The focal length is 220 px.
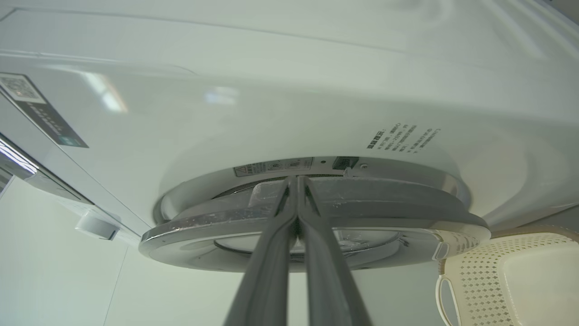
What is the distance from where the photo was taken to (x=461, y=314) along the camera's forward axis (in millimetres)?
406

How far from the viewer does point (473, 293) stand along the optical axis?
41.4 cm

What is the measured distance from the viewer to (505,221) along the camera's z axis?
0.936 ft

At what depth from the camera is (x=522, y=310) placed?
38.8 cm

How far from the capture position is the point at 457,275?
42.0cm

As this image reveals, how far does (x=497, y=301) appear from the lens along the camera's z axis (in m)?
0.409

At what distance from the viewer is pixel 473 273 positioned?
41.5 centimetres

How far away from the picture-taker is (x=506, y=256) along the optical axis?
371 mm
